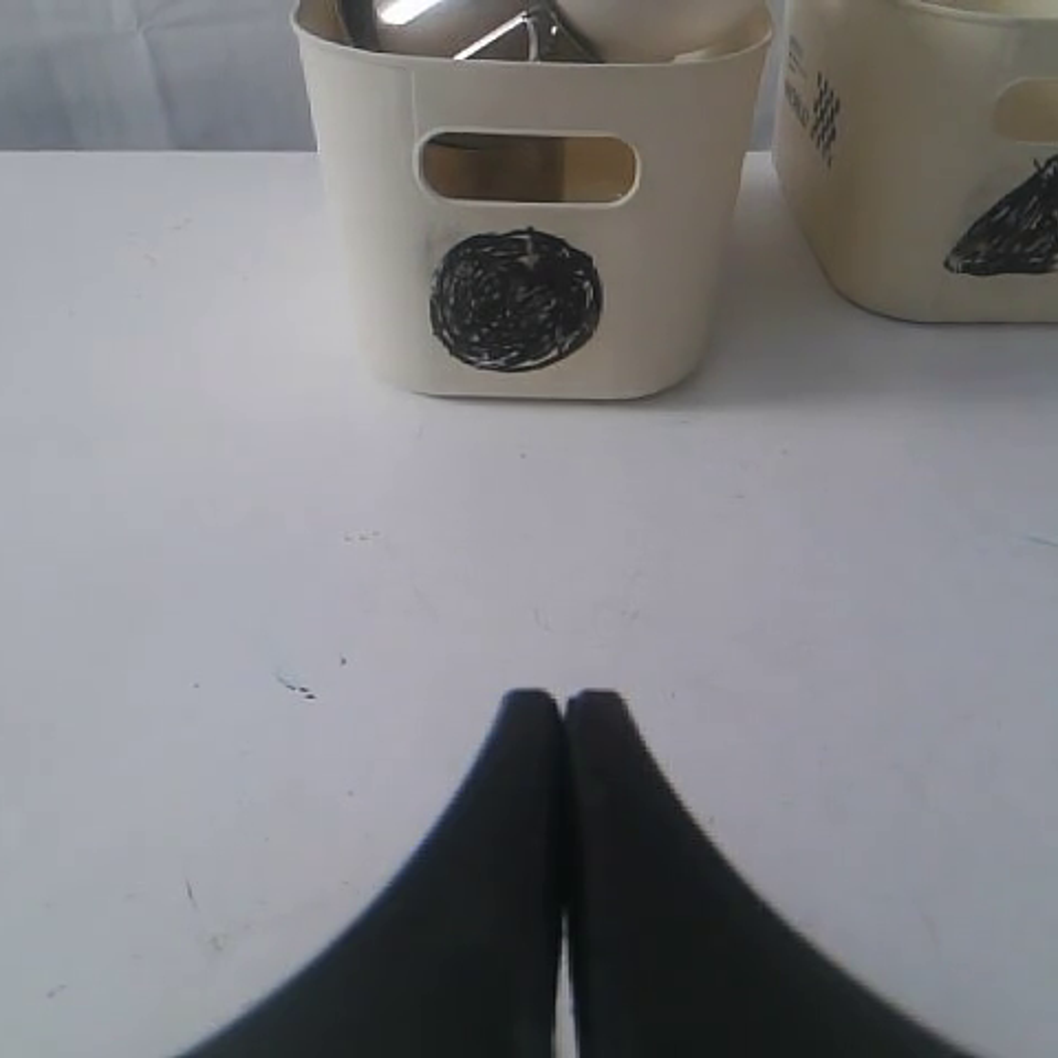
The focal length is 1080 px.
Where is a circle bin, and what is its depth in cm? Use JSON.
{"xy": [530, 331], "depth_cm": 42.4}
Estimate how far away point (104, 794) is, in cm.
29.4
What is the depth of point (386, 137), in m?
0.366
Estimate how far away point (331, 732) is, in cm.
31.3
